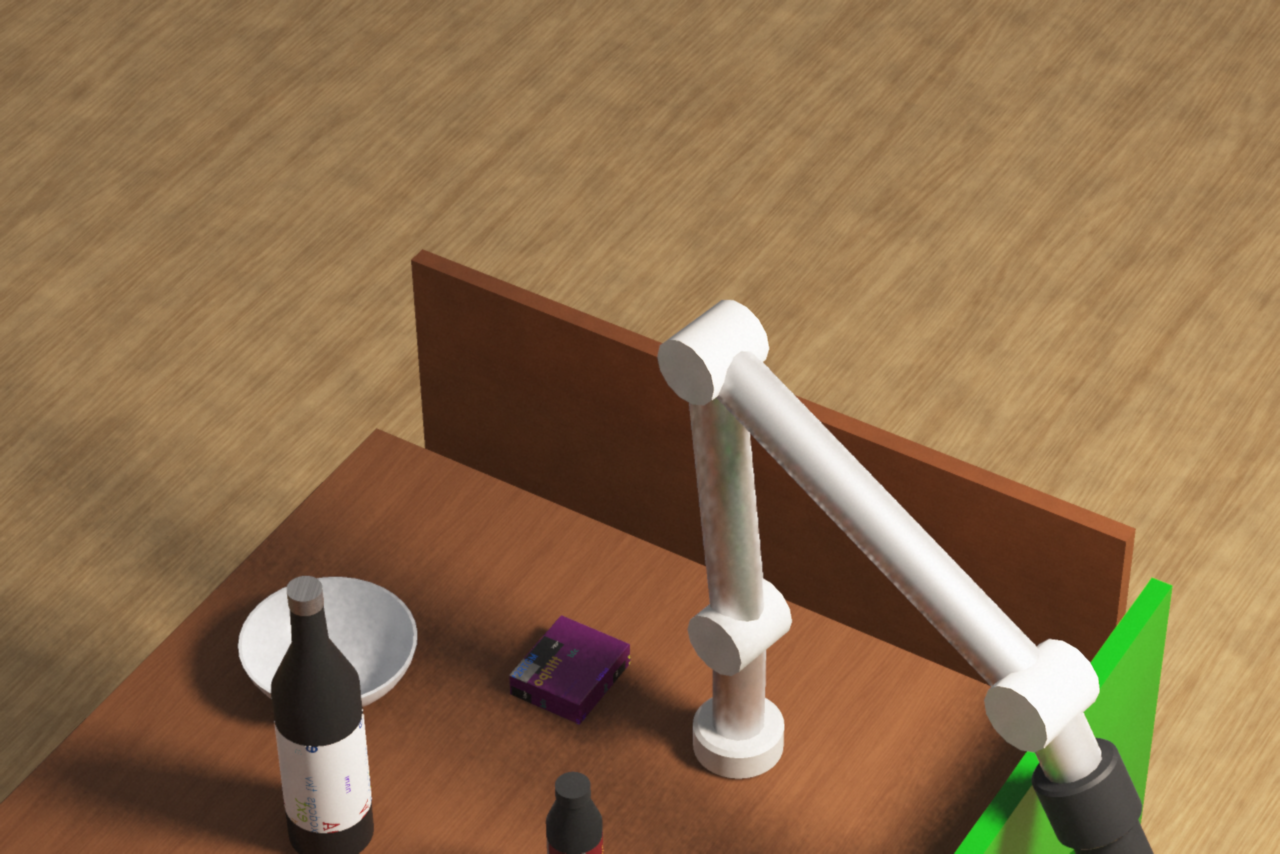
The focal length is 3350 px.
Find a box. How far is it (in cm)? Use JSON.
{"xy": [570, 669], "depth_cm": 307.0}
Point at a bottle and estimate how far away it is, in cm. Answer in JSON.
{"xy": [320, 734], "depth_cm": 282.6}
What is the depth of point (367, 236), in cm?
458.3
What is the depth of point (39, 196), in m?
4.657
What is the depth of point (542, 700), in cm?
306.2
